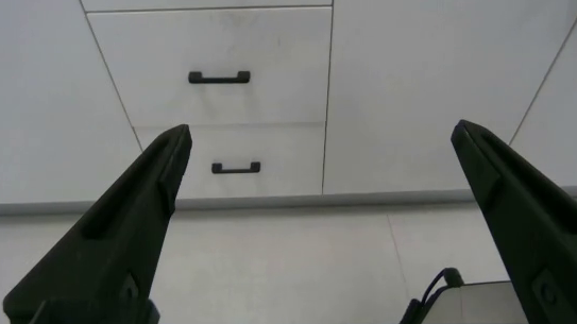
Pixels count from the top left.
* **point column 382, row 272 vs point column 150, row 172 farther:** Point column 382, row 272.
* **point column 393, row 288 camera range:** 75.5cm.
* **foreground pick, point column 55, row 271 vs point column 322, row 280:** Point column 55, row 271.
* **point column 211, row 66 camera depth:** 58.5cm.
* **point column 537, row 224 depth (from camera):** 8.5cm.
